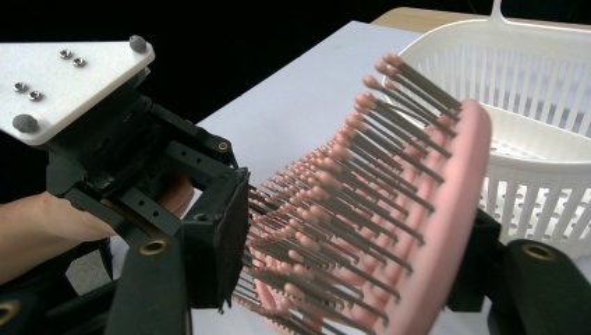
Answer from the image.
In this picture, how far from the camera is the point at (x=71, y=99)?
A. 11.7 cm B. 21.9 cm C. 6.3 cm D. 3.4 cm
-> A. 11.7 cm
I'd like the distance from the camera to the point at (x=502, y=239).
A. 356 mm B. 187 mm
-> B. 187 mm
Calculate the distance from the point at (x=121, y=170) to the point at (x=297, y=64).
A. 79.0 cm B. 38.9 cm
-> B. 38.9 cm
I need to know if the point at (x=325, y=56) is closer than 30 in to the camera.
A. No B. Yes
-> B. Yes
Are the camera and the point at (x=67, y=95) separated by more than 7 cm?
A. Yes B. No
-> A. Yes
